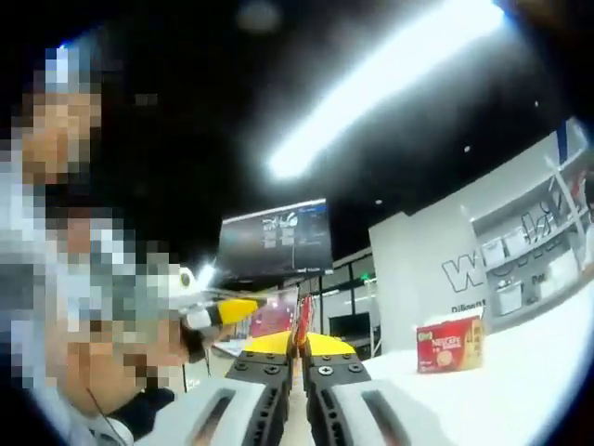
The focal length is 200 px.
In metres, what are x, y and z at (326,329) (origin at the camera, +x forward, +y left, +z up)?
(4.340, -0.663, -2.103)

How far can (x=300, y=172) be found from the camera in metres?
2.28

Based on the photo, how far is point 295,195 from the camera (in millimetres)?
2615

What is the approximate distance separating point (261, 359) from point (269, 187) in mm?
2507

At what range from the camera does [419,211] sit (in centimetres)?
273.6

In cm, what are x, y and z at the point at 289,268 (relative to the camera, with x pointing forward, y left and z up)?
(83.6, 4.0, -11.5)

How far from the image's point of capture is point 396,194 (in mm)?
2530

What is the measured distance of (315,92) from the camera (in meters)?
1.36

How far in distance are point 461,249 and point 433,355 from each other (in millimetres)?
2418

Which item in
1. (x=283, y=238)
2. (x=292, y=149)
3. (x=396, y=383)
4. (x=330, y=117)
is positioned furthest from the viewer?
(x=292, y=149)

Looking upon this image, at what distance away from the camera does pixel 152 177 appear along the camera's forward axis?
2075 mm

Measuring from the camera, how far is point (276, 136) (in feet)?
5.88

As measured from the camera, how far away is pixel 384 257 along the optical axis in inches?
112.78

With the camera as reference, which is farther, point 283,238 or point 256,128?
point 256,128

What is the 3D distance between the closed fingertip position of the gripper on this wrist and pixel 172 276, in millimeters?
239

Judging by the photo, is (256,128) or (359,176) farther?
(359,176)

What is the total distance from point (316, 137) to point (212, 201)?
1792 millimetres

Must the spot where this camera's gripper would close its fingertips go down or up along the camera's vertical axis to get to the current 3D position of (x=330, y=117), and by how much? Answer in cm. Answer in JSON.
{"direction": "up", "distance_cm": 107.3}

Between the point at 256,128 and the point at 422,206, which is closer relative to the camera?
the point at 256,128

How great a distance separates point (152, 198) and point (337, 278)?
4.15m

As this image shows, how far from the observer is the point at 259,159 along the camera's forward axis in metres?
2.05

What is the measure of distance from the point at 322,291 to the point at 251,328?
413.0 centimetres

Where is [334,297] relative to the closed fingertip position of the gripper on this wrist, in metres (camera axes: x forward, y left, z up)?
(4.311, -0.837, -1.271)

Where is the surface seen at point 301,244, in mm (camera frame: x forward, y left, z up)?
(855, -12, -16)

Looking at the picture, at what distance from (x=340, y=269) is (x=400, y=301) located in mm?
2183

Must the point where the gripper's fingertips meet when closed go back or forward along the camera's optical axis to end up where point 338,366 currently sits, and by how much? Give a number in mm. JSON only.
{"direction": "back", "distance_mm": 56}

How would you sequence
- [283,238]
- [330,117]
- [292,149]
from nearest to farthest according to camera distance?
[283,238] < [330,117] < [292,149]
